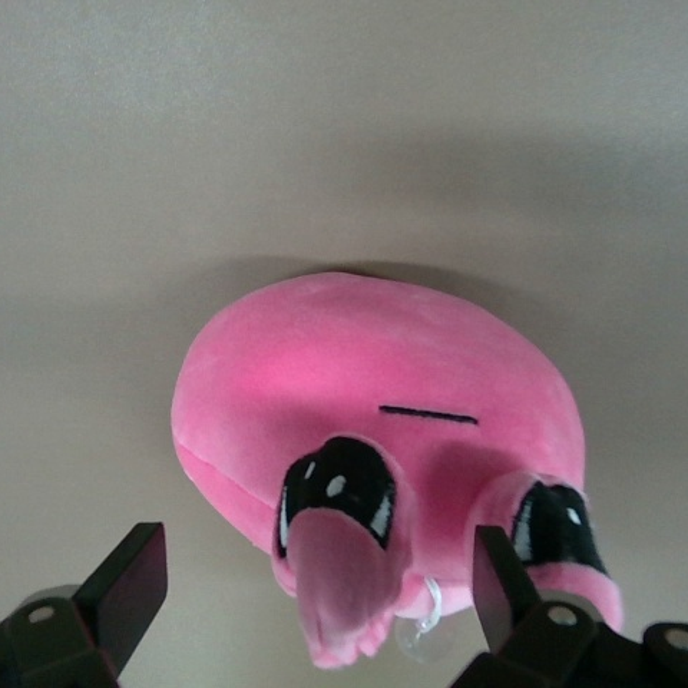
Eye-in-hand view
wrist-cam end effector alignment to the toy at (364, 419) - right: 14 millimetres / up: 36 millimetres
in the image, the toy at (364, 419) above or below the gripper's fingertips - above
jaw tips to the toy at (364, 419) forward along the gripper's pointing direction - 31 millimetres
